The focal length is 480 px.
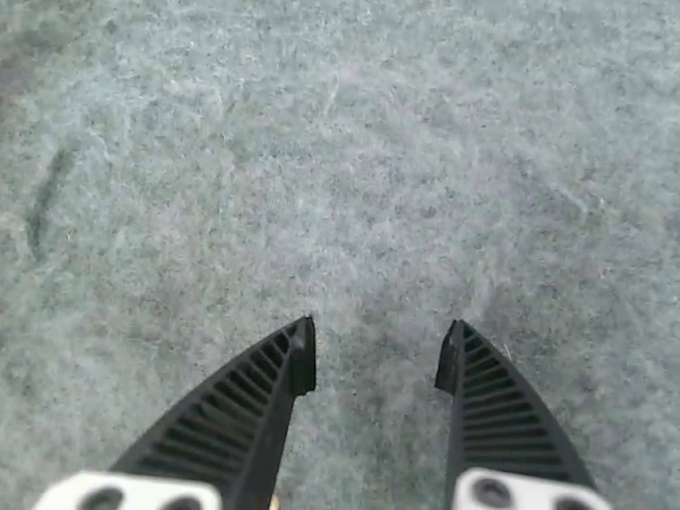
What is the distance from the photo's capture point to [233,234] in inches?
7.05

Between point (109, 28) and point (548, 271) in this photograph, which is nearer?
point (548, 271)

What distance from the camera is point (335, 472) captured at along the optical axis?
14.9 centimetres

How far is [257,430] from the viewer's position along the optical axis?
9.1cm

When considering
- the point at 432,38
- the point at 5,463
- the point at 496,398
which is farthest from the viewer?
the point at 432,38

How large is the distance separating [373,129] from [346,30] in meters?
0.053

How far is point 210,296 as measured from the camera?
17.1 cm

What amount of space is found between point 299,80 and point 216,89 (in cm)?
3.5

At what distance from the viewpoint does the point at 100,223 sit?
7.13 inches

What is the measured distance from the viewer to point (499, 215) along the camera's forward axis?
17.9cm

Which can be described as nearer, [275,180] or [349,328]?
[349,328]

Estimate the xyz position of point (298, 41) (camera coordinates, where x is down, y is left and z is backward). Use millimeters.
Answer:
(-94, 23, -210)

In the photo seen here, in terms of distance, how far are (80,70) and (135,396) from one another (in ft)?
0.466

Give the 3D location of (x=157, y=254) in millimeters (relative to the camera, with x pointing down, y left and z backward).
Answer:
(-1, 71, -177)

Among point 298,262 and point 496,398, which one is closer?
point 496,398

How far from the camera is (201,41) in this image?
8.31 inches

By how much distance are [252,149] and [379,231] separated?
2.43 inches

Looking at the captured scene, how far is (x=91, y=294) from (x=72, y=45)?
11.8 cm

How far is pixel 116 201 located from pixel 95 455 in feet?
0.297

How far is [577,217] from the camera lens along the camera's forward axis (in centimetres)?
17.8

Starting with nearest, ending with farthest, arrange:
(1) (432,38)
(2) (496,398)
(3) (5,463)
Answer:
(2) (496,398) < (3) (5,463) < (1) (432,38)

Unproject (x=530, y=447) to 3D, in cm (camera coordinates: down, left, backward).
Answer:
(3.5, -3.2, -8.7)

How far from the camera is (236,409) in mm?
95
